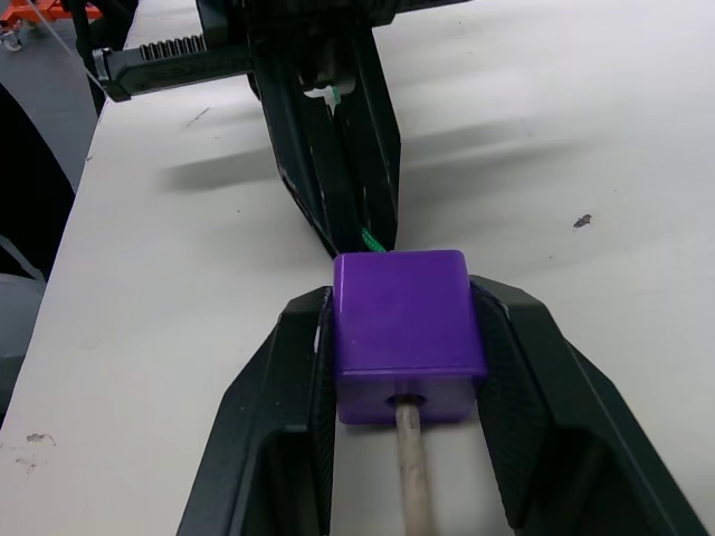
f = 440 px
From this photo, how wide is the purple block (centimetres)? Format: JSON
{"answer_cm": 2.7}
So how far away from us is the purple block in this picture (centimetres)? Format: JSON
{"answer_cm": 8.2}
